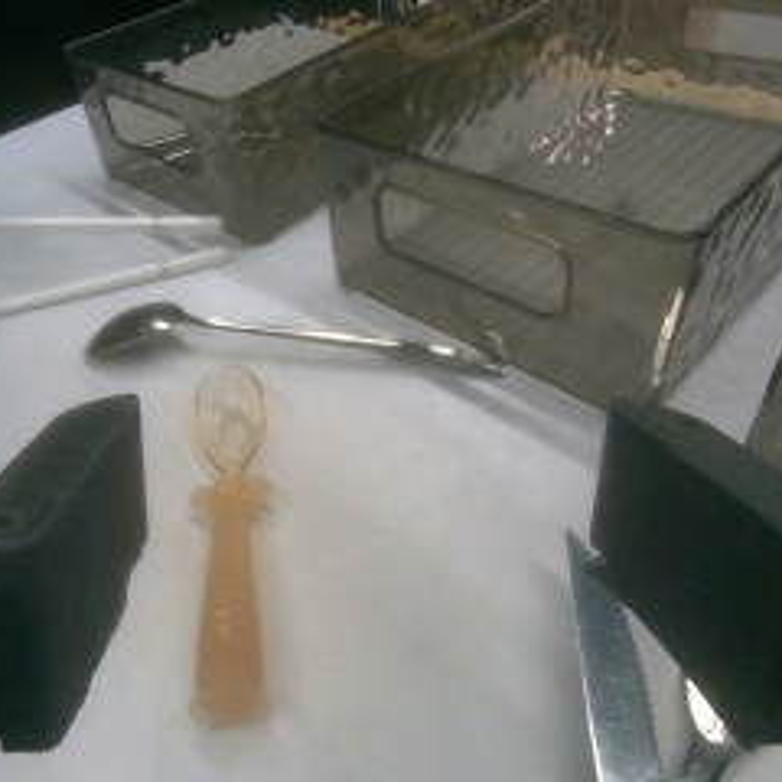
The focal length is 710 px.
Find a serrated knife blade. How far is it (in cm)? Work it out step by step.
Location: (610, 663)
Endpoints: (583, 662), (637, 652)
Size in the image = √((637 − 583)² + (662 − 652)²) = 55 px
True size ≈ 1.4 cm
Depth = focal length × true size / size in the image = 710 × 1.4 / 55 = 18.1 cm
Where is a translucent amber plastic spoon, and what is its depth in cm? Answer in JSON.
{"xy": [232, 412], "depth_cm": 27.7}
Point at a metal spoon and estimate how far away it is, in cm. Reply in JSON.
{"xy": [141, 324], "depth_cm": 32.0}
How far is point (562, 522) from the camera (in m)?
0.223
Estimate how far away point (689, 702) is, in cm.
17.8
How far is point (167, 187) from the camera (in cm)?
39.1
